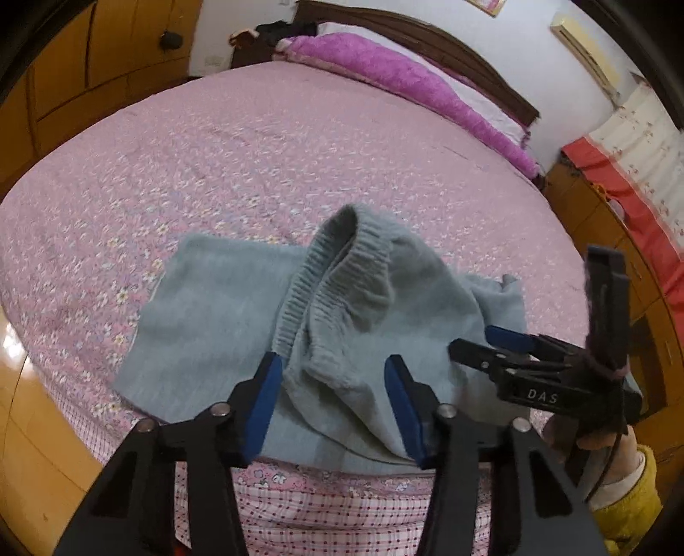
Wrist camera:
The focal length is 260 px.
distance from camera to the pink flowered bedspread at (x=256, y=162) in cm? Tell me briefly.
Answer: Depth: 28.6 centimetres.
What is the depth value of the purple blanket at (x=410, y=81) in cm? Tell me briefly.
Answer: Close to 102.5 centimetres.
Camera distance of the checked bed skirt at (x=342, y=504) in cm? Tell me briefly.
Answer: It's roughly 13.3 centimetres from the lens.
